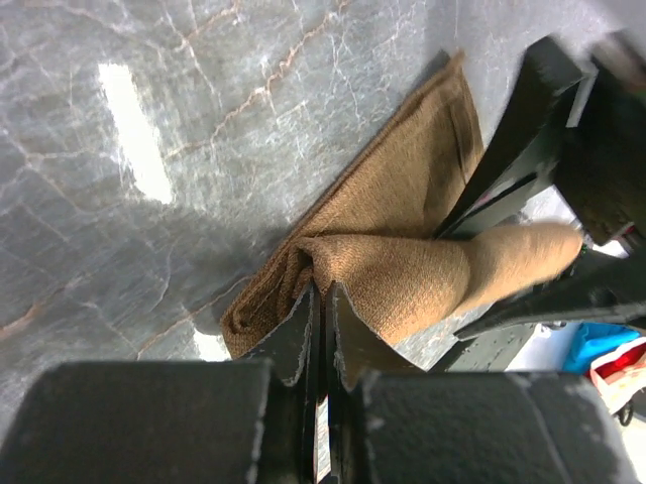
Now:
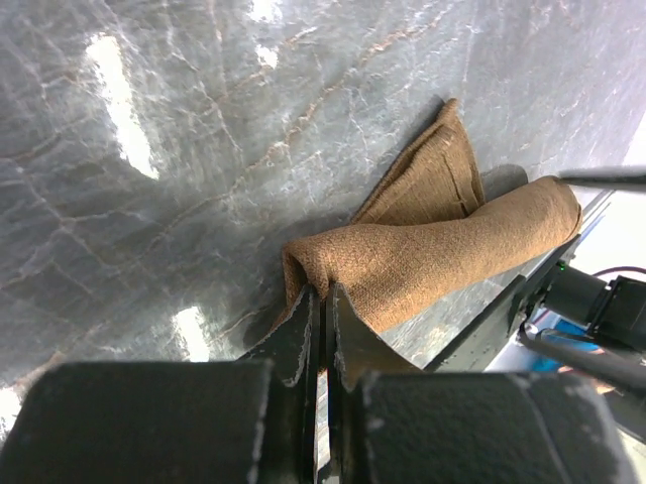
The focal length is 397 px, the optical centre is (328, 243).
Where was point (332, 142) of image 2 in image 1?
[318, 93]
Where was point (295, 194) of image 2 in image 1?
[282, 147]
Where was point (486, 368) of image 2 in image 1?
on the gripper
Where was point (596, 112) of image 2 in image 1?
hidden
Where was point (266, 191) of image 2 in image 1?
[251, 141]
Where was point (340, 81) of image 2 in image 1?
[320, 25]
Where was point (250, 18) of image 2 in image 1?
out of view
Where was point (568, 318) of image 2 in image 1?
hidden
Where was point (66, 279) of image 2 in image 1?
[38, 223]
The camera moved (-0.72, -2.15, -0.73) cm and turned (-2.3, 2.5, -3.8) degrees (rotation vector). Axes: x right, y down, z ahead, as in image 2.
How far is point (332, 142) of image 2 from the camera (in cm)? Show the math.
Same point in image 1: (318, 93)
Lens distortion: small
With the camera's turn undone = (318, 93) rotated by (2.3, -2.5, 3.8) degrees = (311, 73)
Disparity in y = 73 − 142 = -69 px
Pixels from centre = 73 − 243 = -170 px
Depth = (focal length × move down − pixels from centre × move ahead) ÷ disparity = (397 × (-2.15) − (-170) × (-0.73)) ÷ (-69) = (-853.55 − 124.1) ÷ (-69) = -977.65 ÷ (-69) = 14.2 cm
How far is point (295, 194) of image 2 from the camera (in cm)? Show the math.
Same point in image 1: (282, 147)
Lens distortion: small
With the camera's turn undone = (282, 147) rotated by (2.3, -2.5, 3.8) degrees = (271, 126)
Disparity in y = 126 − 194 = -68 px
Pixels from centre = 126 − 243 = -117 px
Depth = (focal length × move down − pixels from centre × move ahead) ÷ disparity = (397 × (-2.15) − (-117) × (-0.73)) ÷ (-68) = (-853.55 − 85.41) ÷ (-68) = -938.96 ÷ (-68) = 13.8 cm
